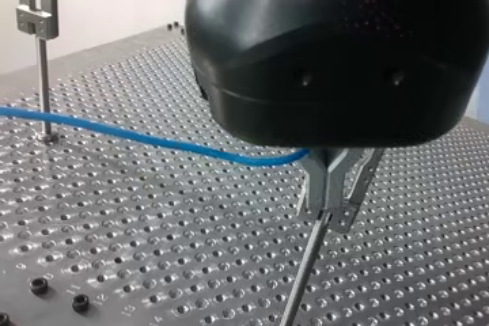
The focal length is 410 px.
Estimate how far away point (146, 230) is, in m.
0.344
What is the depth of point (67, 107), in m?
0.470
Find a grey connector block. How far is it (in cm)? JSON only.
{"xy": [37, 21], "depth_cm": 34.4}
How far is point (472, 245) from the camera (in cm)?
43.6
